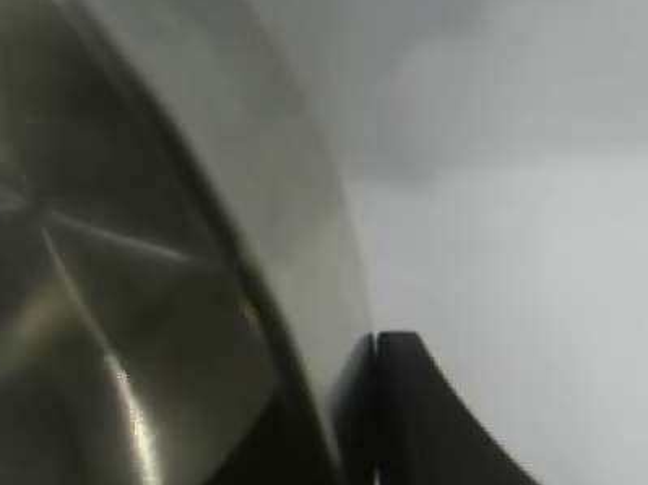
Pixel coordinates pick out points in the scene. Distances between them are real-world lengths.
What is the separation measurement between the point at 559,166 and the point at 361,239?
51 millimetres

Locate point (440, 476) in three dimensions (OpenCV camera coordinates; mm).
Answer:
(11, 23, 83)

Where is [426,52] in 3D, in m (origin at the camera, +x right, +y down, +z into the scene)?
(0.024, -0.044, 0.189)

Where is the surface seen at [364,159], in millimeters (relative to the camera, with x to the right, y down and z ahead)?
(10, -20, 201)

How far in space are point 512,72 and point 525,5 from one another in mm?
15

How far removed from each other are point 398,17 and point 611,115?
5.3 cm

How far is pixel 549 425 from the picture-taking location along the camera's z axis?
0.656 feet

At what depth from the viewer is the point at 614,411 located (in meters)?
0.193

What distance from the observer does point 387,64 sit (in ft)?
0.633

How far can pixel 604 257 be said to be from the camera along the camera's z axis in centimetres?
18.5

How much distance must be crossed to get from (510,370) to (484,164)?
1.97 inches

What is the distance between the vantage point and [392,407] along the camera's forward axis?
0.098 meters

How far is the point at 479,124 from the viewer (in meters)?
0.188

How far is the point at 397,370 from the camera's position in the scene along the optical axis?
105mm

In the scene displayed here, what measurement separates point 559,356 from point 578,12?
0.078 m

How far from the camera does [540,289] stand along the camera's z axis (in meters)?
0.193

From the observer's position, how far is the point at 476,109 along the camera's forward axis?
18.8 cm

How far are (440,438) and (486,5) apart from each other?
4.71 inches
